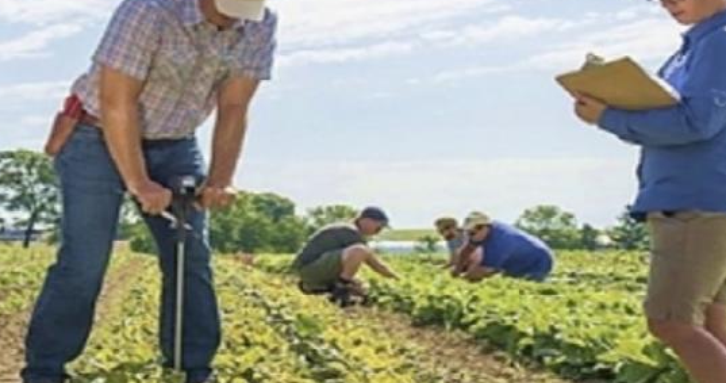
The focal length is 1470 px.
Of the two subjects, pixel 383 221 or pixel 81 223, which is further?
pixel 383 221

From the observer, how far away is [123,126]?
17.6ft

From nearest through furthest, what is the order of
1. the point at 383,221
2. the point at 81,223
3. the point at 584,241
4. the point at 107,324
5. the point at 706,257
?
the point at 706,257
the point at 81,223
the point at 107,324
the point at 383,221
the point at 584,241

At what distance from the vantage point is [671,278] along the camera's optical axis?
171 inches

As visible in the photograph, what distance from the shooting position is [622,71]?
13.7ft

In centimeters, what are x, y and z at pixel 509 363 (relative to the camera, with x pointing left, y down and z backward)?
(-82, 96, -818)

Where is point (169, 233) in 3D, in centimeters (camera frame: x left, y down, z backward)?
(76, 17, -582)

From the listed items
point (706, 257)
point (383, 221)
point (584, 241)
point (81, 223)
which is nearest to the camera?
point (706, 257)

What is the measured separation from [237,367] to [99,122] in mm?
1144

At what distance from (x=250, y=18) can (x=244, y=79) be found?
1.40 feet

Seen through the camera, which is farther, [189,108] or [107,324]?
[107,324]

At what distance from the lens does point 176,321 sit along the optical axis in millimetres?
5715

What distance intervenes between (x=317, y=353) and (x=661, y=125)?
3.00m

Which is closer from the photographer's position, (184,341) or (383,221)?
(184,341)

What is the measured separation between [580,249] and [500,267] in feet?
122

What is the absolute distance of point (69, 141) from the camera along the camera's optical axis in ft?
18.6

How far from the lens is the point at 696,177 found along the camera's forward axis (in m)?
4.30

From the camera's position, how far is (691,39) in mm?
4418

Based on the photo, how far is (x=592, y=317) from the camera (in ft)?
29.1

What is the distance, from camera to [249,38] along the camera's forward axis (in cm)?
565

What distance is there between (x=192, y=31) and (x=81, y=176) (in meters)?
0.70

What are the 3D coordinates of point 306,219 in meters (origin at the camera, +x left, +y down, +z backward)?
(2.36, 1.18, -61.23)

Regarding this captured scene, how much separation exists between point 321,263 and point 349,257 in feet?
1.41
